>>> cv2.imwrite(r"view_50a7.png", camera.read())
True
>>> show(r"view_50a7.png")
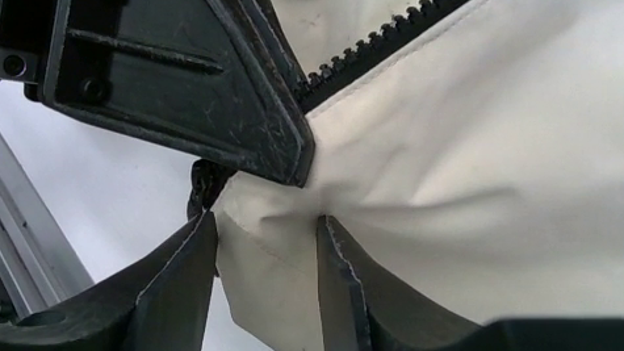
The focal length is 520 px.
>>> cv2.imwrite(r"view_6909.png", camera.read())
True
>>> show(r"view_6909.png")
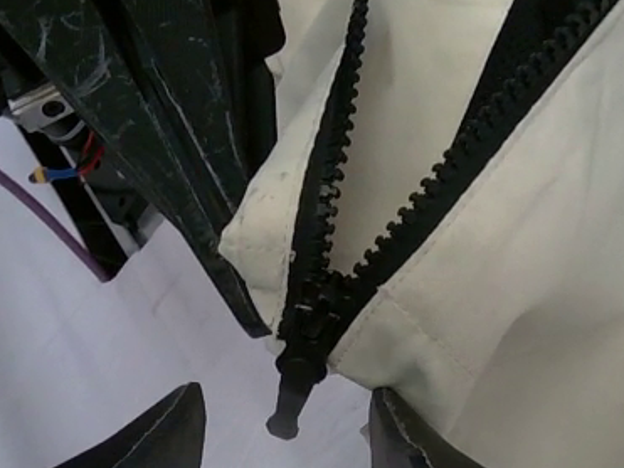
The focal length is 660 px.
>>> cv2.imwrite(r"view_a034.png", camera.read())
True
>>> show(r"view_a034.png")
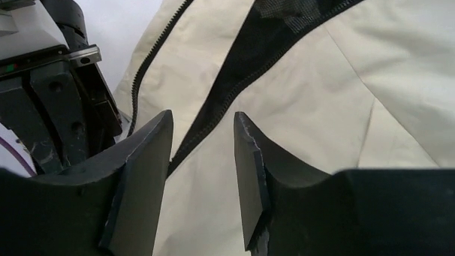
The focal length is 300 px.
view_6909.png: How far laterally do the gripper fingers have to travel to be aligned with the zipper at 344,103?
12 millimetres right
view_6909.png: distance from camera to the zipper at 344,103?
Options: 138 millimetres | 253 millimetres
138 millimetres
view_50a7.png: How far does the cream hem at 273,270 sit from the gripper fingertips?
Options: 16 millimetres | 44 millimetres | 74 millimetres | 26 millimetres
16 millimetres
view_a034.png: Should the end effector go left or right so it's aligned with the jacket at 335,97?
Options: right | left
right
